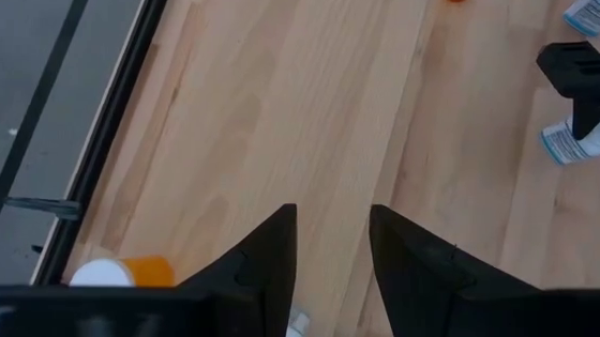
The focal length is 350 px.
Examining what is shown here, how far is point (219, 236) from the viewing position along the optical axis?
297 mm

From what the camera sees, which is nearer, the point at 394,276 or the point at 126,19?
the point at 394,276

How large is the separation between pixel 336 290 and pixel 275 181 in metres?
0.10

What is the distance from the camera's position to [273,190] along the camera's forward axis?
29.7 centimetres

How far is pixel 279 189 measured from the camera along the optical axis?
29.6cm

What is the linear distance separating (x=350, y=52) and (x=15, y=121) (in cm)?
172.9

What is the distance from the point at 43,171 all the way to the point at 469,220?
162.3cm

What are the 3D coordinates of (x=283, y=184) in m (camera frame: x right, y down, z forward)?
(-0.014, 0.014, 0.297)

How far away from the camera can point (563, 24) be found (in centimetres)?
43.3

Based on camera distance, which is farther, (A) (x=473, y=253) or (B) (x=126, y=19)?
(B) (x=126, y=19)

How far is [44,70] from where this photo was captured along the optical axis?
4.940 ft

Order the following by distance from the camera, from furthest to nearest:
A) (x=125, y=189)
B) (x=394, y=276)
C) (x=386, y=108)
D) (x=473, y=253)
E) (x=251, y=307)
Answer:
1. (x=125, y=189)
2. (x=473, y=253)
3. (x=386, y=108)
4. (x=394, y=276)
5. (x=251, y=307)

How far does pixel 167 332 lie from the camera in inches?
1.40

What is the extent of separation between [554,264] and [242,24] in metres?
0.43

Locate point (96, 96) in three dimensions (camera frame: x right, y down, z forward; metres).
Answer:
(-0.846, -0.300, 1.450)

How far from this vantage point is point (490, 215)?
0.41 metres

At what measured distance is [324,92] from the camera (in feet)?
1.00

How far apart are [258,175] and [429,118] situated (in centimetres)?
25.2

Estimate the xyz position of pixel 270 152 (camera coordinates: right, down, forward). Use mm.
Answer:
(-25, -14, 302)

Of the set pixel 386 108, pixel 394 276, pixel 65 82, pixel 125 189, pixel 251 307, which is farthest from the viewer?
pixel 65 82

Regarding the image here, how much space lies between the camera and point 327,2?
31.8 cm

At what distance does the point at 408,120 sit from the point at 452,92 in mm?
67

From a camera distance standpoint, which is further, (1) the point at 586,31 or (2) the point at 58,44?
(2) the point at 58,44
